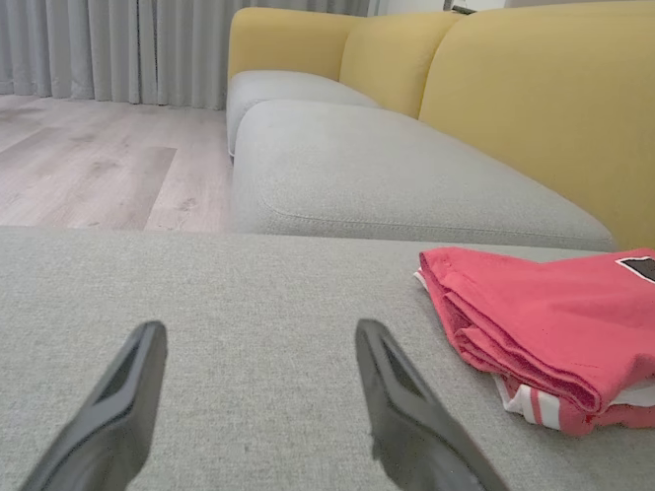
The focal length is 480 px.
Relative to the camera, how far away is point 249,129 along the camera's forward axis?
4.195 ft

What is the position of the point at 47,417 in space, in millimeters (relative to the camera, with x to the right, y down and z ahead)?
(-129, 79, 200)

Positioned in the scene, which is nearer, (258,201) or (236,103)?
(258,201)

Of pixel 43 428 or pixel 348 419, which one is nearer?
pixel 43 428

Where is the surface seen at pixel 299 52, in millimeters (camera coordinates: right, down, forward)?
(-165, -1067, 2791)

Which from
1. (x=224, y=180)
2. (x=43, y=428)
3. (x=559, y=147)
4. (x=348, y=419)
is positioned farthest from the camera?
(x=224, y=180)

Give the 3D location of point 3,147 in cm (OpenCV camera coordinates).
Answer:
(-144.8, -45.2, 201.6)

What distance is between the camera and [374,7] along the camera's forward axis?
3478 millimetres

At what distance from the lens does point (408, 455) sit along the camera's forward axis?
7.8cm

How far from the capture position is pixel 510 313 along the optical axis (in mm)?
289

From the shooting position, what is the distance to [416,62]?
5.875ft

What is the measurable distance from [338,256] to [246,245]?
0.272 ft

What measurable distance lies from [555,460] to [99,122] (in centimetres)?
296.6

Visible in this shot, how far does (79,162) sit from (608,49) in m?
1.820

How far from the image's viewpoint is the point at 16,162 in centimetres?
182.4

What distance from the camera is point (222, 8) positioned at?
3443 millimetres

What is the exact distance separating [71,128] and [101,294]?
2.625 meters

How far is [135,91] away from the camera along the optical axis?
3510 mm

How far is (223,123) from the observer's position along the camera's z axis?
312.9 cm

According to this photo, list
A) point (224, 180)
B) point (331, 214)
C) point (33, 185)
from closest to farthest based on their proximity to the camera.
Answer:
point (331, 214) → point (33, 185) → point (224, 180)

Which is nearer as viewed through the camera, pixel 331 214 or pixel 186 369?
pixel 186 369

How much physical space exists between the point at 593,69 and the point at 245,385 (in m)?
0.973

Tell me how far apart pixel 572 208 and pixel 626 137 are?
0.502 feet
